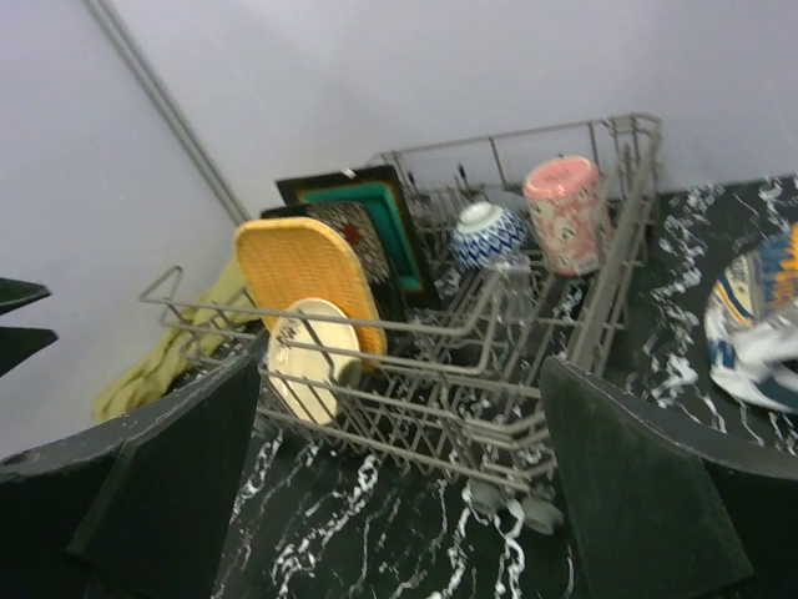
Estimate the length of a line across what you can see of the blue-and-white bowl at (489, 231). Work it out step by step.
Physical span ≈ 10.5 cm
Edge pixels: (451, 247), (519, 217)
Span in pixels = √((519 - 451)² + (247 - 217)²) = 74 px
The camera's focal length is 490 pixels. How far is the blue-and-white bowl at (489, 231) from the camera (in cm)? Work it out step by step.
Distance = focal length × physical span / span in pixels = 490 × 10.5 / 74 = 69.5 cm
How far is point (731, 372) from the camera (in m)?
0.451
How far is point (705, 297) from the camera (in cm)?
55.2
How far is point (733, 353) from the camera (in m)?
0.454
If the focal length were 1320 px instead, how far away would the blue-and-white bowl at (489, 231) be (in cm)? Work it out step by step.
Distance = focal length × physical span / span in pixels = 1320 × 10.5 / 74 = 187.3 cm
